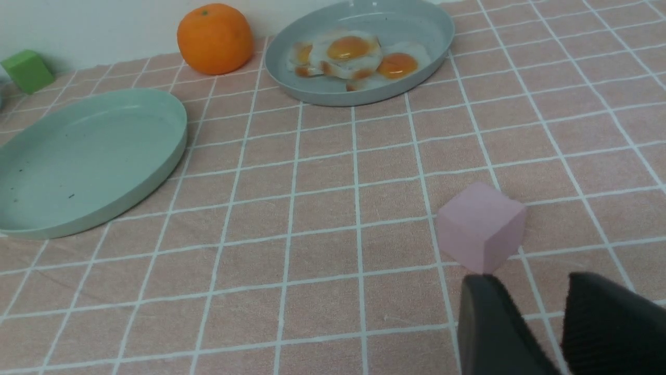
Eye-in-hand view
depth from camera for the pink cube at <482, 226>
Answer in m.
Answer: It's about 0.254 m away.
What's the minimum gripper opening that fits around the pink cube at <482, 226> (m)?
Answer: It's about 0.053 m across.
